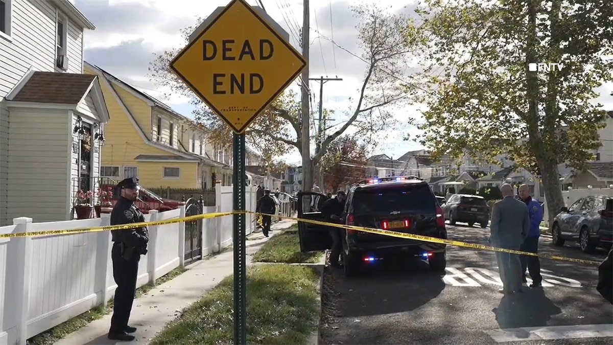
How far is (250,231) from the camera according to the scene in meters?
24.4

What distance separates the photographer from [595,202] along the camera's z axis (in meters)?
17.5

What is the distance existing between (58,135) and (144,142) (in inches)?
603

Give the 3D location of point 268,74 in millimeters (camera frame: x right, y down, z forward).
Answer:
(-281, -719, 4816)

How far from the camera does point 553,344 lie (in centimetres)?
700

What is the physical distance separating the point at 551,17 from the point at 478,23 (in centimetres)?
576

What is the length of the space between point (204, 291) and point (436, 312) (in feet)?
11.4

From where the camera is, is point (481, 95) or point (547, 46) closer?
point (547, 46)

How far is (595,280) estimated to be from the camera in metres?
11.4

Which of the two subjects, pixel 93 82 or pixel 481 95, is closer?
pixel 93 82

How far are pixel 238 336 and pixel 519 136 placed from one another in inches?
940

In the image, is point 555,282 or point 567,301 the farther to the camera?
point 555,282

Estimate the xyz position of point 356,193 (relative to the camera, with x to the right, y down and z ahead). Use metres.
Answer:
(0.94, 0.40, 12.26)

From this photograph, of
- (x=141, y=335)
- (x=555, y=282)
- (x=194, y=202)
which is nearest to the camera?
(x=141, y=335)

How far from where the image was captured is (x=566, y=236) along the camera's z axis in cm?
1858

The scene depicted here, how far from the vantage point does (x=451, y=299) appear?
32.0 ft

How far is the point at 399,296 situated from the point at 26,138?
10.6 m

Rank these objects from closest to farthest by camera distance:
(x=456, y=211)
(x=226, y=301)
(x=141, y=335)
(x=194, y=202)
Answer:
(x=141, y=335) < (x=226, y=301) < (x=194, y=202) < (x=456, y=211)

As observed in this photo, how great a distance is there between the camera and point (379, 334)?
7684 mm

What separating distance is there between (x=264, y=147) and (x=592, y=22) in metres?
17.3

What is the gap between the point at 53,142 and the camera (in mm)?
16203

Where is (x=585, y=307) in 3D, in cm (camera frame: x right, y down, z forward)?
(383, 186, 898)

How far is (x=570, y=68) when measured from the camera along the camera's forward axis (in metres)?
23.1
